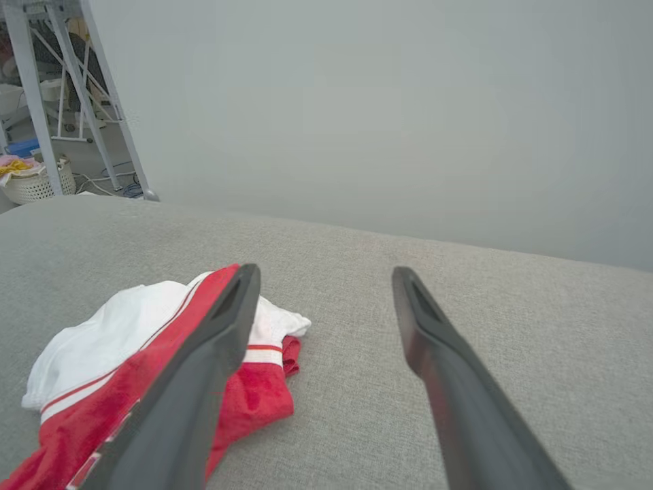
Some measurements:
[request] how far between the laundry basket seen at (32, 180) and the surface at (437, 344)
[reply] about 1.720 meters
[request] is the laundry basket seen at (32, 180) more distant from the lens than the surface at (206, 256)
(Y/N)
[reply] Y
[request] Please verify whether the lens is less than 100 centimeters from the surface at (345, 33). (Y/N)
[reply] Y
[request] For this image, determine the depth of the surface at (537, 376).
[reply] about 0.266 meters
